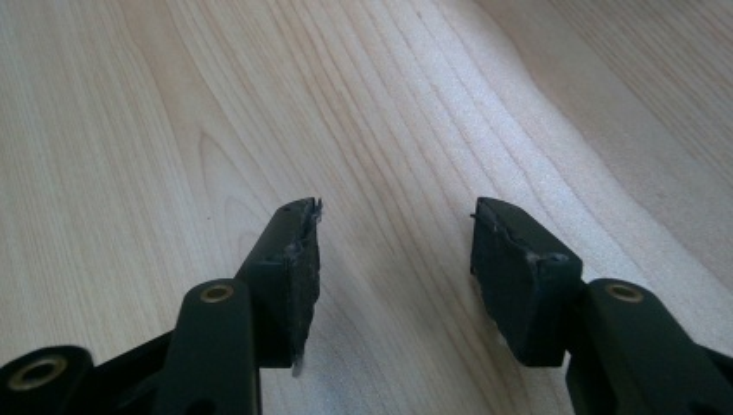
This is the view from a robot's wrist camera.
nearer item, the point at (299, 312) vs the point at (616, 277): the point at (299, 312)
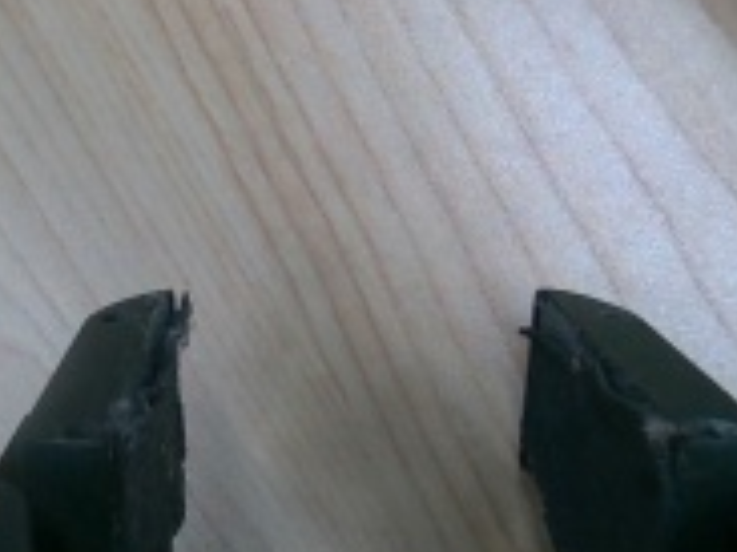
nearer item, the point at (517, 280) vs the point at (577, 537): the point at (577, 537)
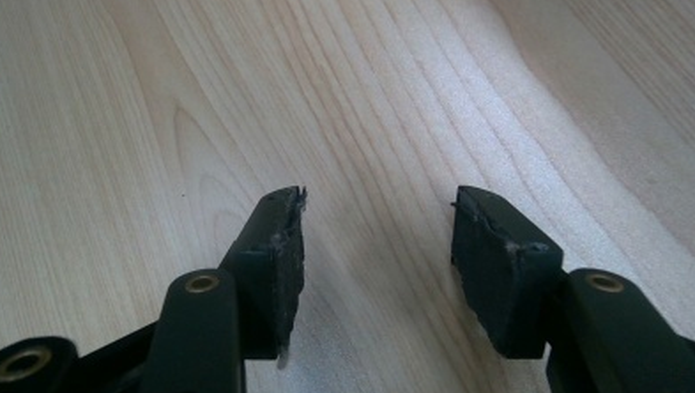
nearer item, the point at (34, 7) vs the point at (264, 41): the point at (264, 41)
